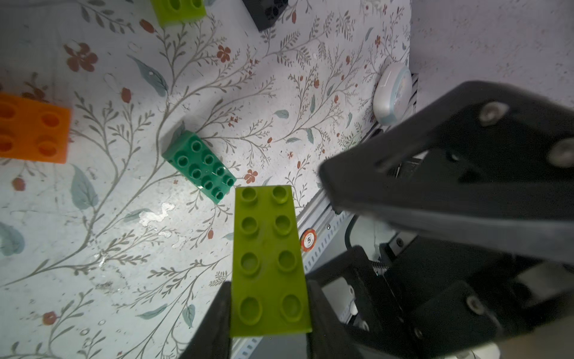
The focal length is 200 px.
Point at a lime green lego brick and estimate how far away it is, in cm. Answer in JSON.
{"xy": [270, 301], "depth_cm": 8.2}
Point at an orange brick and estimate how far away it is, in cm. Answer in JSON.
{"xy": [42, 117], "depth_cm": 11.6}
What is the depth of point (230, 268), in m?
0.257
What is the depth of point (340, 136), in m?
0.357
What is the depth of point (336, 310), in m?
0.207
